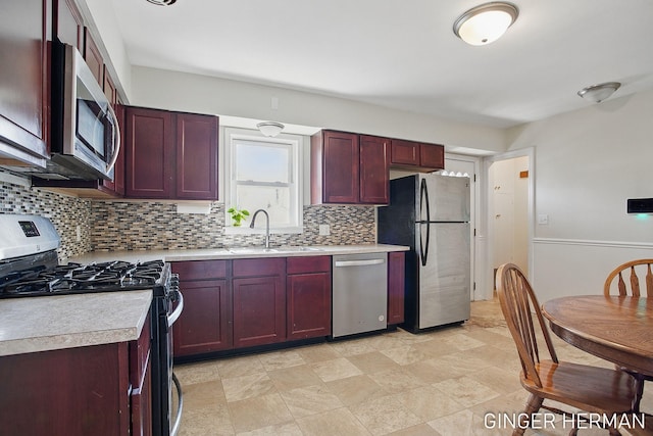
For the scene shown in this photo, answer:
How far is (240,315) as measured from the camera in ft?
9.03

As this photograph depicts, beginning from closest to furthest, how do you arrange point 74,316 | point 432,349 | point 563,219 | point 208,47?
point 74,316, point 208,47, point 432,349, point 563,219

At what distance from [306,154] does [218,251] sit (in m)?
1.44

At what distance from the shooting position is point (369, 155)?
3.60 metres

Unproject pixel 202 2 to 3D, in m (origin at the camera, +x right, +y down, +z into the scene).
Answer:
(-0.74, -1.29, 2.00)

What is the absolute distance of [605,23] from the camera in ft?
7.14

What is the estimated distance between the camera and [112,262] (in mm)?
1958

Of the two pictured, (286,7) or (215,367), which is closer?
(286,7)

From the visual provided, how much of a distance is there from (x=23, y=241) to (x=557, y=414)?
2.82m

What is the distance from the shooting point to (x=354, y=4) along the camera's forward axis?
2008 millimetres

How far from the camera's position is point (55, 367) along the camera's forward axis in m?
0.86

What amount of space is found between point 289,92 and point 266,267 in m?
1.70

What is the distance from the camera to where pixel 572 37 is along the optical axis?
2.33 meters

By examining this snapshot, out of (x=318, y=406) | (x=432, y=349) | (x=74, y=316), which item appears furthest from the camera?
(x=432, y=349)

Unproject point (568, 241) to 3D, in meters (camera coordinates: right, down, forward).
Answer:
(2.79, 0.27, 3.84)

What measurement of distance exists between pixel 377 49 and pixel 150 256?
2.29 m

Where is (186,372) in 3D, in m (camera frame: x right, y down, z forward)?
(-1.05, 1.15, 2.50)

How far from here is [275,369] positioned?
2.56 metres

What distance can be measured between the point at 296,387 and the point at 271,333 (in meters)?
0.66

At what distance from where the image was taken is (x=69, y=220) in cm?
230

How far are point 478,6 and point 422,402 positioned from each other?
2443 mm

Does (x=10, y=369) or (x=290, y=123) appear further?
(x=290, y=123)

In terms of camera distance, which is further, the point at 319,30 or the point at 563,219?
the point at 563,219
